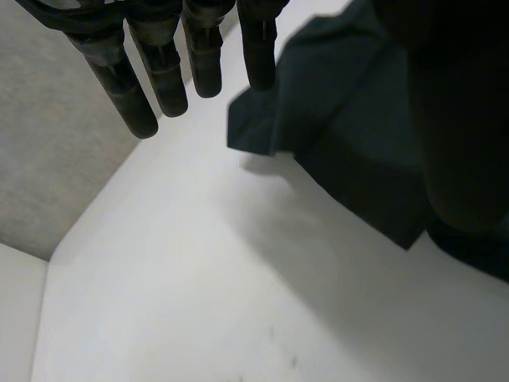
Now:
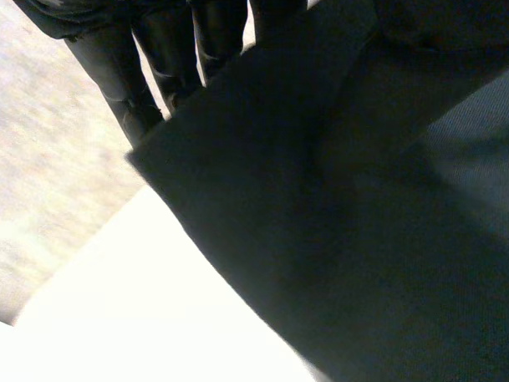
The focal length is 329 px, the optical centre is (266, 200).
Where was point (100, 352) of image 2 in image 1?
[142, 262]
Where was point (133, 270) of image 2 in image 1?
[160, 191]
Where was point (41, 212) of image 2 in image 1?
[58, 151]
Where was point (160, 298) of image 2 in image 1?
[193, 208]
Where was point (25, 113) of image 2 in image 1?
[25, 44]
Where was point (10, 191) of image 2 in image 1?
[25, 130]
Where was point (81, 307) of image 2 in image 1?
[114, 232]
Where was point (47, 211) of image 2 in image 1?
[64, 150]
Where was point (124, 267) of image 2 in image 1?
[150, 191]
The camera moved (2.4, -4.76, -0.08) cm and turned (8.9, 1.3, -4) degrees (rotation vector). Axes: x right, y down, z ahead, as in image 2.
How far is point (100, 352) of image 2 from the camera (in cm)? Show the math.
Match in image 1: (142, 262)
Lens distortion: small
Without the rotation = (142, 262) rotated by (-8.9, -1.3, 4) degrees = (122, 308)
Disparity in y = 308 − 352 = -44 px
Pixels from centre = 308 − 200 = 108 px
Depth = (focal length × move down − pixels from centre × move ahead) / disparity = (329 × (-4.76) − 108 × (-0.08)) / (-44) = (-1566.04 − (-8.64)) / (-44) = -1557.4 / (-44) = 35.4 cm
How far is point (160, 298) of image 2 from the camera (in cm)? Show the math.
Match in image 1: (193, 208)
Lens distortion: small
Without the rotation = (193, 208) rotated by (-8.9, -1.3, 4) degrees = (182, 254)
Disparity in y = 254 − 298 = -44 px
Pixels from centre = 254 − 200 = 54 px
Depth = (focal length × move down − pixels from centre × move ahead) / disparity = (329 × (-4.76) − 54 × (-0.08)) / (-44) = (-1566.04 − (-4.32)) / (-44) = -1561.72 / (-44) = 35.5 cm
